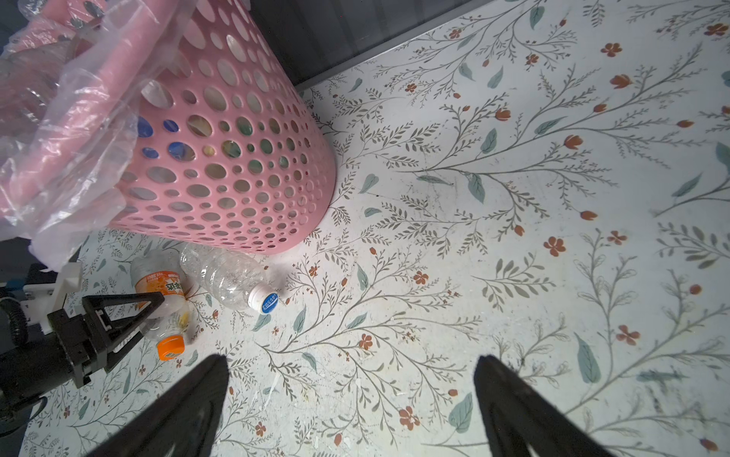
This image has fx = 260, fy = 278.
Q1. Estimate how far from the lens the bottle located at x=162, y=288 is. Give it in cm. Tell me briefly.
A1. 37.7 cm from the camera.

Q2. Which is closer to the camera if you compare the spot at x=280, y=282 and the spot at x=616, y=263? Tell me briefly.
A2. The spot at x=616, y=263 is closest.

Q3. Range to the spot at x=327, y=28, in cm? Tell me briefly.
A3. About 41.0 cm.

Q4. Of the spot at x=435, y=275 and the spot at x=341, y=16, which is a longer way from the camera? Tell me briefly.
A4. The spot at x=341, y=16, it's more distant.

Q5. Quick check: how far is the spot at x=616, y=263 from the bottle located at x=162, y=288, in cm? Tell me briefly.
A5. ~53.3 cm

